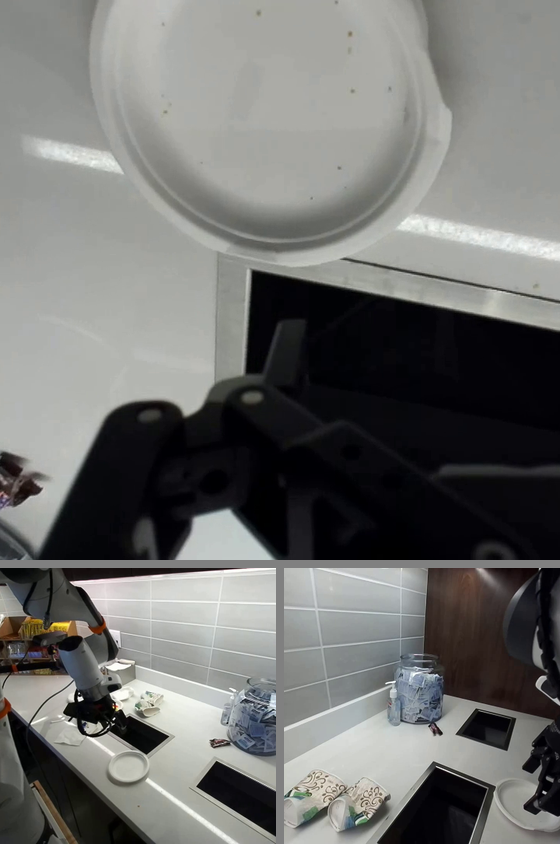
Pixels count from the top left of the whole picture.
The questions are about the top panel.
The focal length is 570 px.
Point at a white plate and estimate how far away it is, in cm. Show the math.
Position in the image: (267, 133)
Opposite edges: (105, 133), (450, 133)
Size in pixels = 450 - 105 = 345 px
Physical size ~ 15.6 cm
Distance = focal length * physical size / size in pixels = 570 * 15.6 / 345 = 25.8 cm
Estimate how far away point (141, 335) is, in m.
0.34
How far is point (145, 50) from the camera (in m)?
0.24
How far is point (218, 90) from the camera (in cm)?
24.8
